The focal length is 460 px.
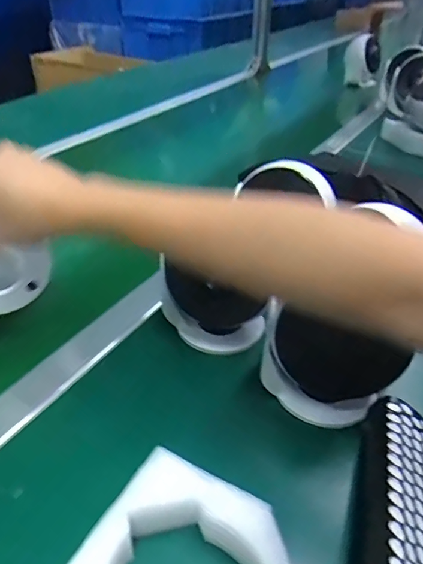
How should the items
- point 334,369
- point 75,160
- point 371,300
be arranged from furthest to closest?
1. point 75,160
2. point 334,369
3. point 371,300

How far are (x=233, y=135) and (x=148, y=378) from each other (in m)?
1.158

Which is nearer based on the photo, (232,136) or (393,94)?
(393,94)

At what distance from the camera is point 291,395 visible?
368 mm

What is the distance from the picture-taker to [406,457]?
0.970 ft

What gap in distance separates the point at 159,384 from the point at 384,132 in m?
0.723

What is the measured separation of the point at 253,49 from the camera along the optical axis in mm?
1453

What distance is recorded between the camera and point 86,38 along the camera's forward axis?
2.059 metres

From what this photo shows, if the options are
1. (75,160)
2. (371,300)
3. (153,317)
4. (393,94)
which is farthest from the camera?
(75,160)

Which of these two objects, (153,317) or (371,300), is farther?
(153,317)

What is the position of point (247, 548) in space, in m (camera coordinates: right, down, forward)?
(0.020, 0.150, 0.252)

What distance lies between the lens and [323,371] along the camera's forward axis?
35.1 cm

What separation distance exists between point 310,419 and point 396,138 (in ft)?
2.308

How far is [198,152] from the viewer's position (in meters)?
1.500

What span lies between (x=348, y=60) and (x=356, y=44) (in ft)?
0.143

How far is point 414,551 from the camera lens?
0.242 meters

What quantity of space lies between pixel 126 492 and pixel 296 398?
0.159 metres

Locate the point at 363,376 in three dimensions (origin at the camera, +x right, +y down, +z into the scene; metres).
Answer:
(0.113, 0.070, 0.339)

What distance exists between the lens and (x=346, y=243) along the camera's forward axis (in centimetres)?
23.8

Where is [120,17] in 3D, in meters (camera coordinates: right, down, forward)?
(-0.373, -1.083, 1.901)

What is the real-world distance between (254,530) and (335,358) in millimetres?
139

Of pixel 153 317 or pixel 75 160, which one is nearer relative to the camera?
pixel 153 317

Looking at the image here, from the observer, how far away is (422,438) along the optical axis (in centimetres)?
32.6
